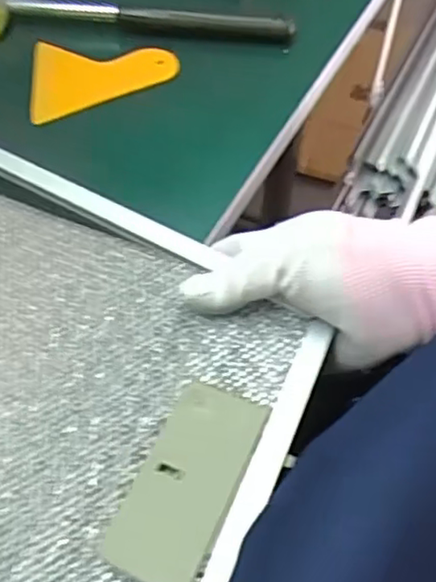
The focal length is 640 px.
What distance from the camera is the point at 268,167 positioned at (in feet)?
1.370

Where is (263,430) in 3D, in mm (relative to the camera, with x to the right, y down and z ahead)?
(20, 61, 286)

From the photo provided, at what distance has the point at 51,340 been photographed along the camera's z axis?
0.321 m

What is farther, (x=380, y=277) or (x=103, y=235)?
(x=103, y=235)

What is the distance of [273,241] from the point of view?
0.317m

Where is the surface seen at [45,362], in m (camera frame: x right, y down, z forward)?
(-0.084, 0.035, 0.314)

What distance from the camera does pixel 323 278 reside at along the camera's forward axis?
0.286 m

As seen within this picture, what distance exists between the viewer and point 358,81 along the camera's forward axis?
59.60 inches

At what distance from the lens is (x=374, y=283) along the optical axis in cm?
28.5

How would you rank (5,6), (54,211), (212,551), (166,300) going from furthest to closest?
(5,6), (54,211), (166,300), (212,551)

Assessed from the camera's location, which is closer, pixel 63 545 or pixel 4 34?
pixel 63 545

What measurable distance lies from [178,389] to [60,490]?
2.65 inches

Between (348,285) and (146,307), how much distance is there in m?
0.104

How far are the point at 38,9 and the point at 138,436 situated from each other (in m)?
0.342

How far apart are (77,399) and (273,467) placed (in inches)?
3.79

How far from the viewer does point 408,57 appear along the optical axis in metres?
0.680

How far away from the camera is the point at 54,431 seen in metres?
0.295

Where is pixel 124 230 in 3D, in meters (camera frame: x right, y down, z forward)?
(-0.051, -0.033, 0.348)

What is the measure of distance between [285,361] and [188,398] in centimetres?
4.9

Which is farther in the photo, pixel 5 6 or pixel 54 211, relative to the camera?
pixel 5 6

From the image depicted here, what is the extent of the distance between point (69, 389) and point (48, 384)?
0.011m

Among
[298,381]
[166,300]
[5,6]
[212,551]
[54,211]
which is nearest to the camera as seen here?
[212,551]

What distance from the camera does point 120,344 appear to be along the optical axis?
31.8 centimetres
